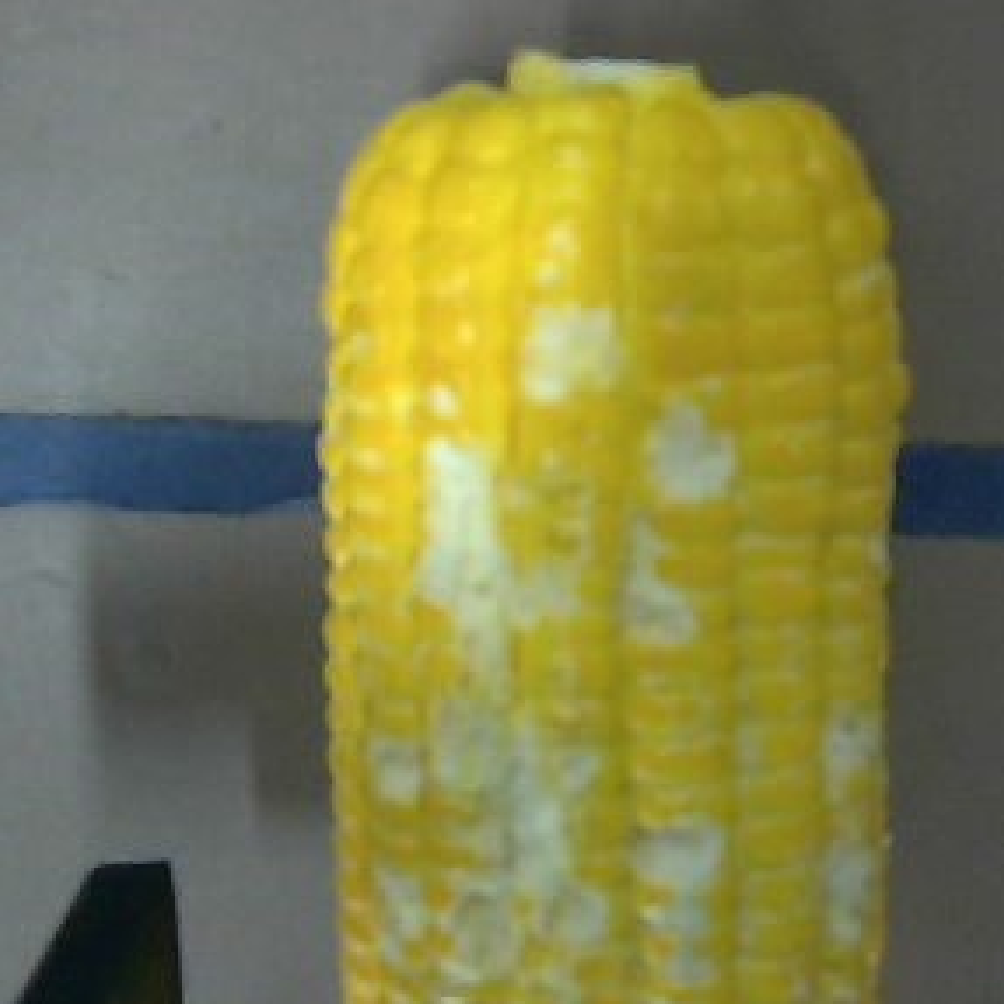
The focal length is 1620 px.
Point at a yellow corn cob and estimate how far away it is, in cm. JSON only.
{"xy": [613, 299], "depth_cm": 12.1}
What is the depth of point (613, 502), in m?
0.121
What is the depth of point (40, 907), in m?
0.176
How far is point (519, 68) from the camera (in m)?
0.141
